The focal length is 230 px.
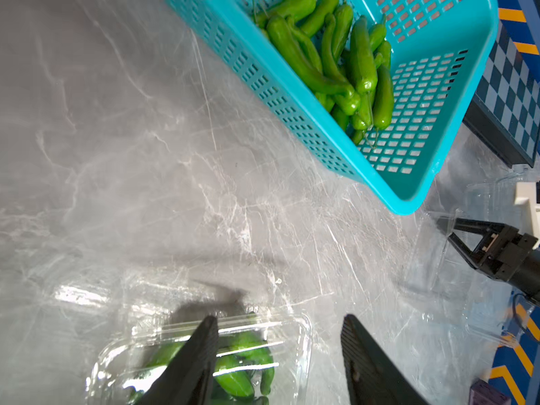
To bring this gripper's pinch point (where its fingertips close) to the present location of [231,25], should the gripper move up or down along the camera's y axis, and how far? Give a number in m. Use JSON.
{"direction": "up", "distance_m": 0.138}

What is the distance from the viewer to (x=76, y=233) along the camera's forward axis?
0.618ft

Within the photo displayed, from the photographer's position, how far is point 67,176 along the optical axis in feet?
0.600

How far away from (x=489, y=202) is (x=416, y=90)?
1.265 ft

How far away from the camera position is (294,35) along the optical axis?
0.730ft

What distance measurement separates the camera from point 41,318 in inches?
7.27

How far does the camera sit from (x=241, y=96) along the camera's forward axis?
0.757ft

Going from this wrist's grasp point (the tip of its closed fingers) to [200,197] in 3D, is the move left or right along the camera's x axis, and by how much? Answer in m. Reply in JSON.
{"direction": "left", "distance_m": 0.072}

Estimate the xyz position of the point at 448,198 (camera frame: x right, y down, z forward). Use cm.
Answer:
(33.2, -0.6, 40.1)

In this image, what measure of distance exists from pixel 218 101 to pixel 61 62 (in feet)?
0.376

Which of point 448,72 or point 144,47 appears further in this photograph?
point 448,72

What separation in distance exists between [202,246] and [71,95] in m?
0.152

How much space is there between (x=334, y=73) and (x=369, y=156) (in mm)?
96

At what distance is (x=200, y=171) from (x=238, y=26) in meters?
0.127

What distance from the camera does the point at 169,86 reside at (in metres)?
0.205

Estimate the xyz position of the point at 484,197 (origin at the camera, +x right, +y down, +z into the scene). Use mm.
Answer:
(457, -9, 457)

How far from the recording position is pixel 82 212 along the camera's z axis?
188 mm

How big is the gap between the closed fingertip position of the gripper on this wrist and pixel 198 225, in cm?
15.2

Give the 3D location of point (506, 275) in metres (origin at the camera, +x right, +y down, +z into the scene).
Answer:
(0.312, 0.090, 0.282)

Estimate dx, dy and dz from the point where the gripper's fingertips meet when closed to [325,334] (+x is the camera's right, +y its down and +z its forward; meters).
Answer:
(0.070, 0.117, 0.208)

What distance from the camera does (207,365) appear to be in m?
0.083

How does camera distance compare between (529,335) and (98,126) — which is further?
(529,335)

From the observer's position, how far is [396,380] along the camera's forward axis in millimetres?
61

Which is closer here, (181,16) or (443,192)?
(181,16)

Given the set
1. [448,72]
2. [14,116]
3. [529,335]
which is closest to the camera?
[14,116]

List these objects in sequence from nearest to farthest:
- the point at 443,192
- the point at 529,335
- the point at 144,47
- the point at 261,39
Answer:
the point at 261,39 → the point at 144,47 → the point at 443,192 → the point at 529,335

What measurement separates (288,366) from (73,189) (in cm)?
28.4
